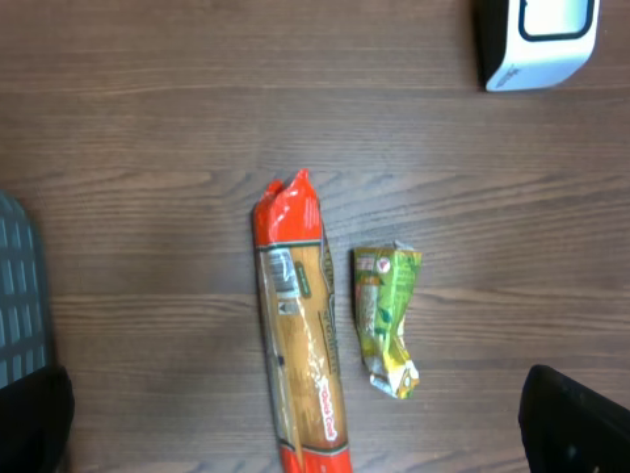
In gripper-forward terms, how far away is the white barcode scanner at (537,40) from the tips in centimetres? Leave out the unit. 36.7
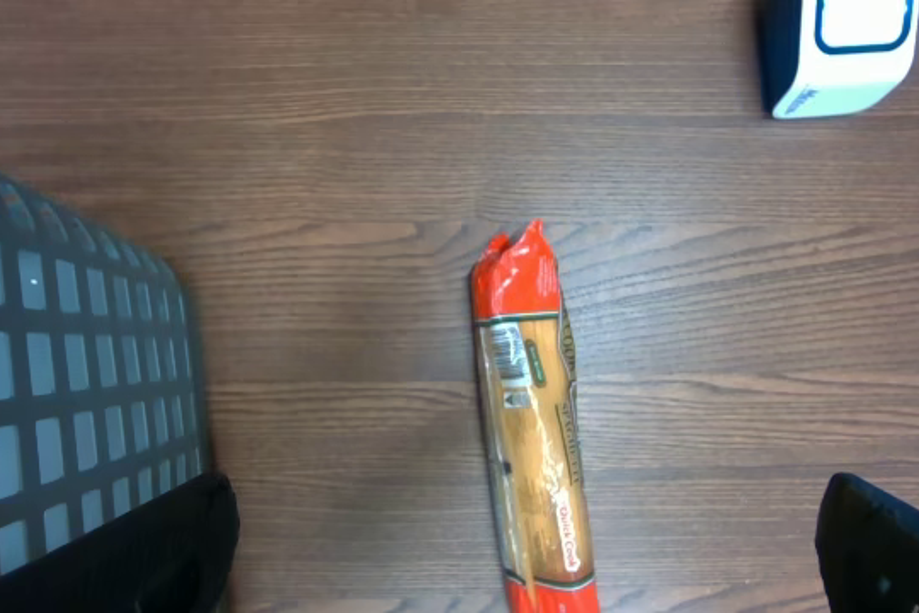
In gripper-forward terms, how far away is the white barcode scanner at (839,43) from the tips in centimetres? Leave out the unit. 36.9
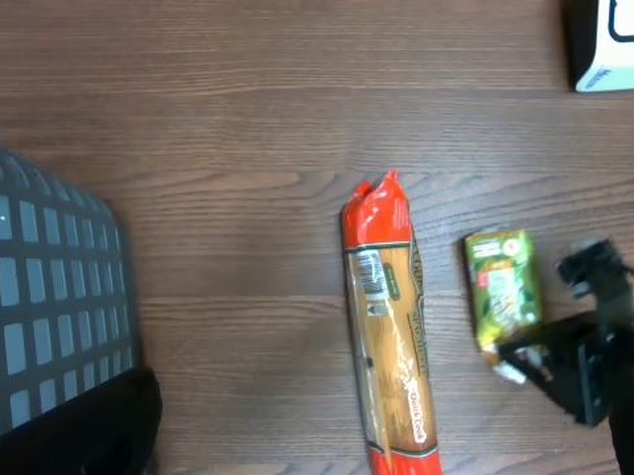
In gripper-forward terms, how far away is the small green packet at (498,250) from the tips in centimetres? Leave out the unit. 27.6
